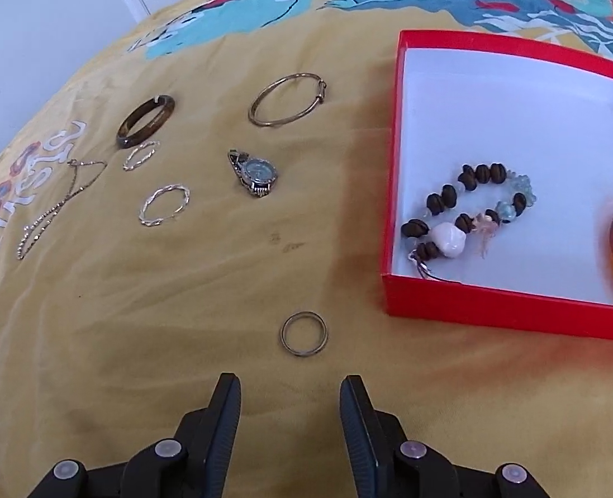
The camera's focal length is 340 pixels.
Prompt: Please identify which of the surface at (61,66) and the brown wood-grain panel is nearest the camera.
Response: No brown wood-grain panel in view, so I can't say.

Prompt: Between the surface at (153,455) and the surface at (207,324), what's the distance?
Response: approx 9.8 centimeters

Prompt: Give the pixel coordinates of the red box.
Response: (527,306)

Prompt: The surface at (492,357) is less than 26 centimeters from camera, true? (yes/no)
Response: Yes

